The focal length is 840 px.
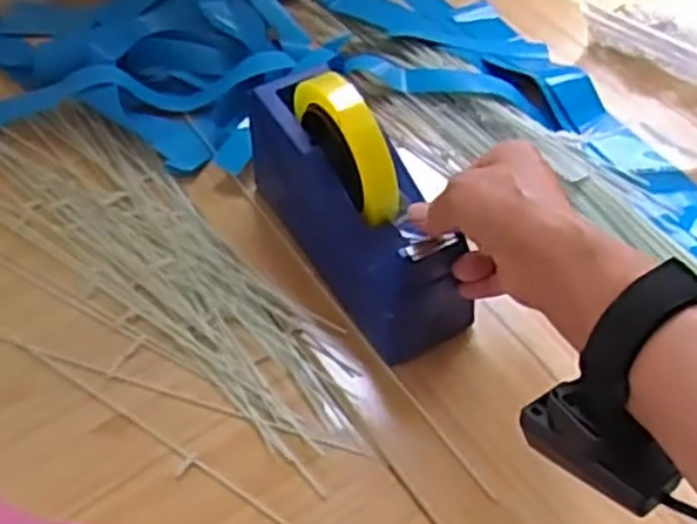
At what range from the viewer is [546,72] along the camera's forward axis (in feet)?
2.430

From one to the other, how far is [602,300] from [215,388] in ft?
0.918

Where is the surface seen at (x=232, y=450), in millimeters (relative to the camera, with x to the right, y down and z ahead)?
(-72, 117, 517)

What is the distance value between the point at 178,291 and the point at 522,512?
0.275 m

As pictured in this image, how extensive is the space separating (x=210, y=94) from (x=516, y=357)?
13.62 inches

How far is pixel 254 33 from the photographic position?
763mm

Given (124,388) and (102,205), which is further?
(102,205)

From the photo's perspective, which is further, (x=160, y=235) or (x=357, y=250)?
(x=160, y=235)

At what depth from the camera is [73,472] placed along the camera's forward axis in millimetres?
512

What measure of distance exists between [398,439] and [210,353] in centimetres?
14.0

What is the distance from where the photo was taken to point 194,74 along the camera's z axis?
739 mm

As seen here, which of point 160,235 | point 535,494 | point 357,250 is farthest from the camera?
point 160,235

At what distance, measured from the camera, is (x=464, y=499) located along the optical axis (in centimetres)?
49.3

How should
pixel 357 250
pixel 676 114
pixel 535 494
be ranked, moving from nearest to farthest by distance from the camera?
pixel 535 494 < pixel 357 250 < pixel 676 114

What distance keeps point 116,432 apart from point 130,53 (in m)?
0.353

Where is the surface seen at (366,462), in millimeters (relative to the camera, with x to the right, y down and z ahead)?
(11, 123, 510)

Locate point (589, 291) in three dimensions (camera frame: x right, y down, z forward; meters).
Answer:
(0.104, 0.013, 0.363)

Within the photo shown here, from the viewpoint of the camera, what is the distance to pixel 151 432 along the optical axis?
0.529 metres

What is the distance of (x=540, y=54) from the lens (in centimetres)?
75.5

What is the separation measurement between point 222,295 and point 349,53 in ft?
0.915

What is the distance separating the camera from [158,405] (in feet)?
1.775

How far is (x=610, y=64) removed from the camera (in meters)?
0.756

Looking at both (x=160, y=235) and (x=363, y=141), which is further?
(x=160, y=235)
